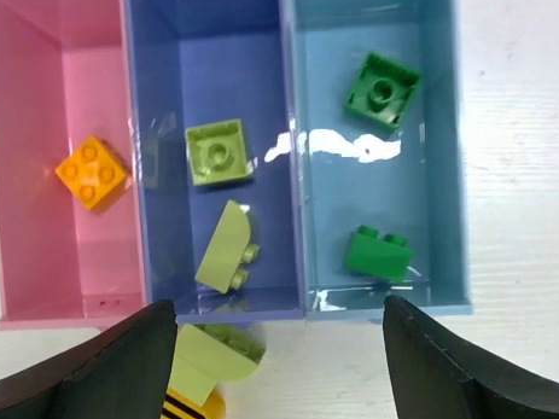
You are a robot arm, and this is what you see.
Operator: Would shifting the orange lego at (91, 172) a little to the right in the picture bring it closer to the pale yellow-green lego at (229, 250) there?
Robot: yes
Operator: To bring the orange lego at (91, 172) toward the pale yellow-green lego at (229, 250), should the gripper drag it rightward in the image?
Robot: yes
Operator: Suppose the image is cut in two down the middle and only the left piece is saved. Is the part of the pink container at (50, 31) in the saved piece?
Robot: yes
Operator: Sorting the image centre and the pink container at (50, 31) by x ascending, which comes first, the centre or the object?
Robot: the object
